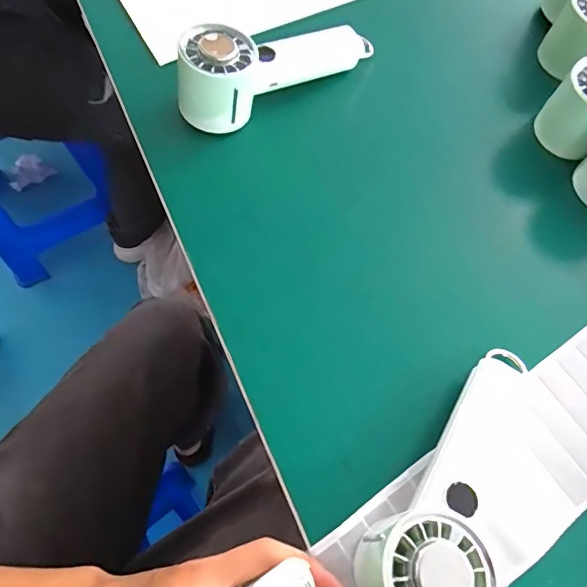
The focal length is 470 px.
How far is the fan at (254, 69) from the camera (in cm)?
40.1
